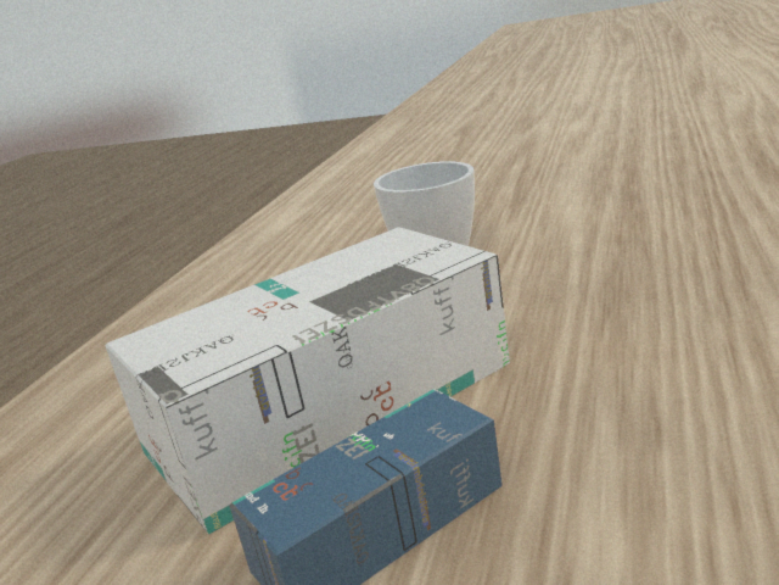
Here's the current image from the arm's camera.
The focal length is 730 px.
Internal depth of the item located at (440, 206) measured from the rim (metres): 0.047
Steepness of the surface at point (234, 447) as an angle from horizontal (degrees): 90
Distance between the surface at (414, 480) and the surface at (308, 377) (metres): 0.056
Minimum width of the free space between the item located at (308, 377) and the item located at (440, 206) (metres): 0.057
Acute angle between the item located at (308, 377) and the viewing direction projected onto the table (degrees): 58
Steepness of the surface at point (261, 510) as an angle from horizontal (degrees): 0
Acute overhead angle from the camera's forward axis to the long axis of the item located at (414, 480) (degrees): 57
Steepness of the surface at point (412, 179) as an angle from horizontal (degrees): 86
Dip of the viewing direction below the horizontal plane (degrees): 23
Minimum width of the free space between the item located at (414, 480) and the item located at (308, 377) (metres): 0.025
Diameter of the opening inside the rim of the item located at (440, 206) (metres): 0.052
